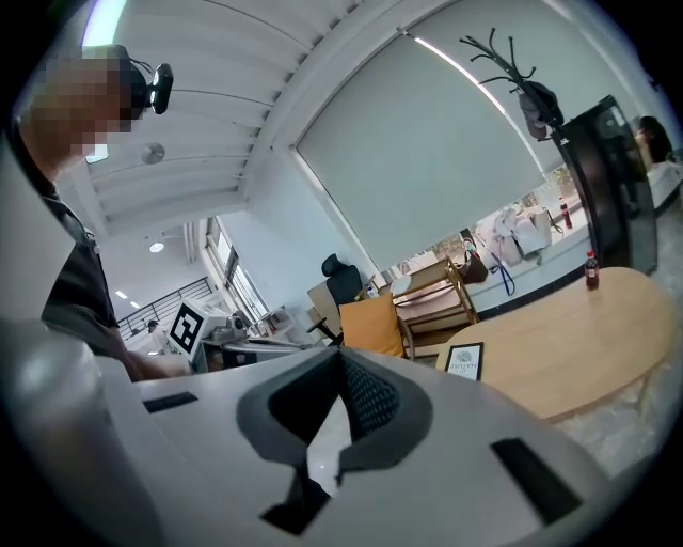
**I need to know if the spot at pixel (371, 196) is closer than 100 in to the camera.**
Yes.

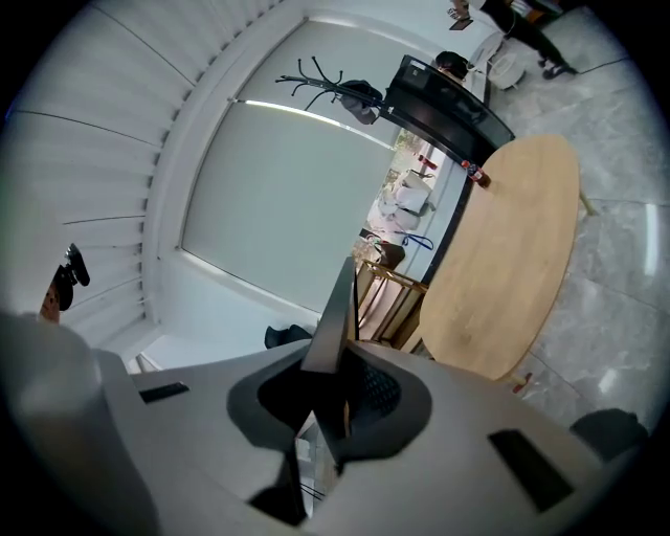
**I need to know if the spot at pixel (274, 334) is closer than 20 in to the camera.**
No.

